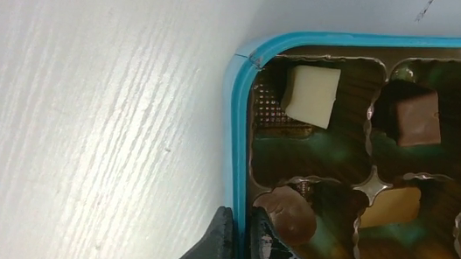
Would you mind estimating how wide the white square located at (311, 94) is? Use a full sentence. A gripper closing on the white square located at (311, 94) needs an opening of about 2.0 cm.
Can I get the width of the brown square located at (418, 119)? Use a full sentence. To grasp the brown square located at (418, 119), the gripper must open about 1.6 cm.
If I'm looking through this camera, how far away is the brown square located at (418, 119)? Use a full sentence. The estimated depth of the brown square located at (418, 119) from the camera is 14.5 cm.
I want to know how far the white square located at (311, 94) is from the camera. Use a full sentence. The z-distance from the camera to the white square located at (311, 94) is 14.4 cm.
